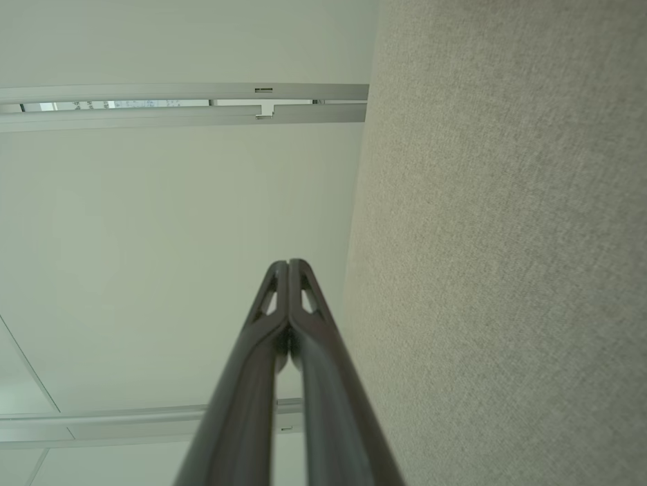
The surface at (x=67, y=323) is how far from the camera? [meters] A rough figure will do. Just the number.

0.82

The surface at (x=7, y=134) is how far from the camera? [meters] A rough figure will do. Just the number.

0.58

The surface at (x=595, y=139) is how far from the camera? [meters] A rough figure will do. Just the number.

0.14

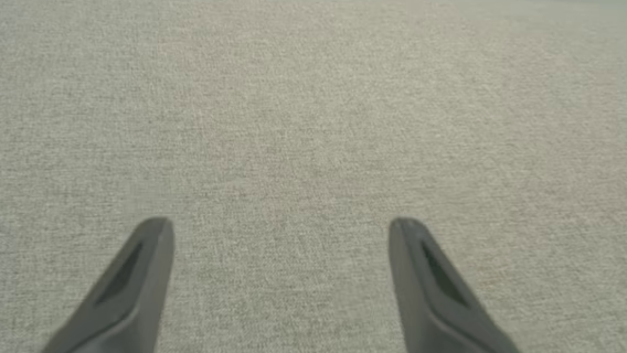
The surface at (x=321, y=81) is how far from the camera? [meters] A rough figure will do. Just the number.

0.31

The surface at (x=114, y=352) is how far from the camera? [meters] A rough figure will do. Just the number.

0.07

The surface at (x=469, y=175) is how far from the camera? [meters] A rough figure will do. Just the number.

0.27

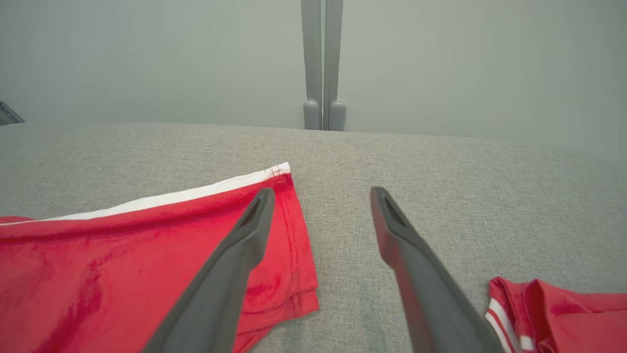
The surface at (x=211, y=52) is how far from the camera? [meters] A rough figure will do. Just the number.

0.52

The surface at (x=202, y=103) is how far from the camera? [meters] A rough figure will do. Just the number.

0.62

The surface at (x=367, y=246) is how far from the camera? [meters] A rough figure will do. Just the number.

0.22

